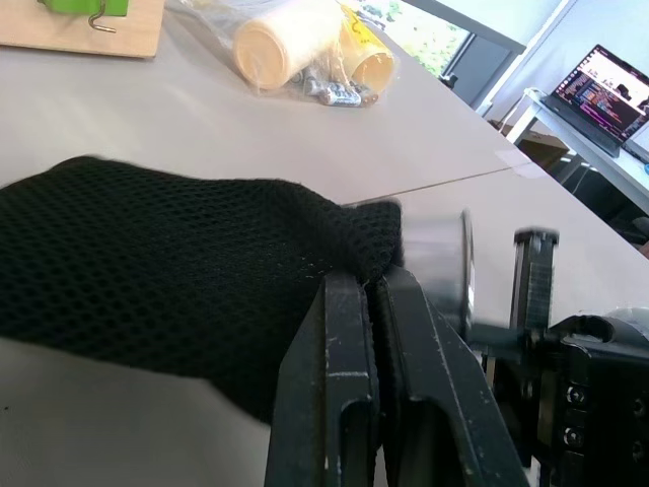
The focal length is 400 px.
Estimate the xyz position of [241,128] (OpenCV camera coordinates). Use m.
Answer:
(-0.057, -0.080, 0.276)

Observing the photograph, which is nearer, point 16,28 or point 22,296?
point 22,296

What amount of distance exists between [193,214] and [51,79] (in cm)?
16.5

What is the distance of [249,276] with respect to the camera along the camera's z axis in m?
0.107

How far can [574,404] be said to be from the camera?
10.2cm

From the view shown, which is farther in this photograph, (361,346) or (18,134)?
(18,134)

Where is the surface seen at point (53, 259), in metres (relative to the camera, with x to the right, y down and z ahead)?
(-0.072, 0.004, 0.105)

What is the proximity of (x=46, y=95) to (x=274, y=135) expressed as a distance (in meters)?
0.137

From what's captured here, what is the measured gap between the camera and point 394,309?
0.071m

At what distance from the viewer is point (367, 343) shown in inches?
2.61

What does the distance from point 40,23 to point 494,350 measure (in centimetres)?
26.3

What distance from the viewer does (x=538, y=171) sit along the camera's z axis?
1.801ft

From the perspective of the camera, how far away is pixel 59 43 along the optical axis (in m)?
0.219

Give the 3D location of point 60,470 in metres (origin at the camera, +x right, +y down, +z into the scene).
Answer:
(-0.072, 0.062, 0.108)

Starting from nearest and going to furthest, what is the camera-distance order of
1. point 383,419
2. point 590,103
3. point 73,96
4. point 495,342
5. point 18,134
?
point 383,419 < point 495,342 < point 18,134 < point 73,96 < point 590,103

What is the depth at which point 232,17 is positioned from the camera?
0.301 m

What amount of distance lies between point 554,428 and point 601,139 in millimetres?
1324

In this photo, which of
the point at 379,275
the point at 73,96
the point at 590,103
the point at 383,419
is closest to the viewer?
the point at 383,419

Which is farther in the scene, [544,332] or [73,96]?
[73,96]

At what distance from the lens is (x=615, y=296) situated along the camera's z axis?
373 millimetres

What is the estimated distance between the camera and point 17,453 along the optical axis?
0.347 feet

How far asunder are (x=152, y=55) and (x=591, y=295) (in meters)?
0.400

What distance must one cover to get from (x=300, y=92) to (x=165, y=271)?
0.945 feet
